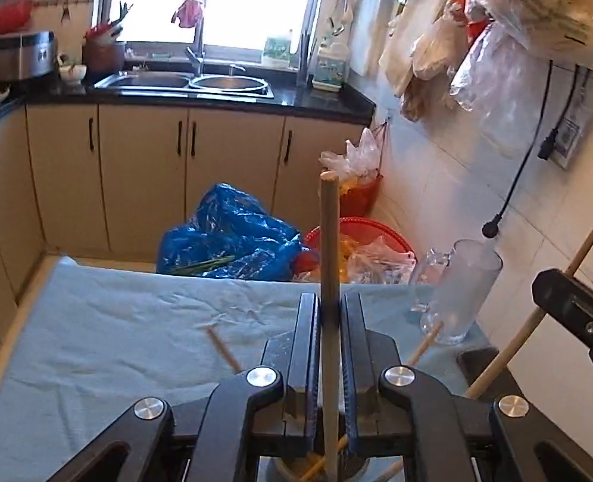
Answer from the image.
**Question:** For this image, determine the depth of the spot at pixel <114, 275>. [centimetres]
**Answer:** about 52.9cm

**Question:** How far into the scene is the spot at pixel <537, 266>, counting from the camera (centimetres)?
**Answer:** about 57.3cm

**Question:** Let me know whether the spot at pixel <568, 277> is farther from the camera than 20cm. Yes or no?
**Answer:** no

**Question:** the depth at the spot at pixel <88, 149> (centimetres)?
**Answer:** about 126.4cm

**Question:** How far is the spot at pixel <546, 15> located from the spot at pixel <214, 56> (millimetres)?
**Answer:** about 1678mm

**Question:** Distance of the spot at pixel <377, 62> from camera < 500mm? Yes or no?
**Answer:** no

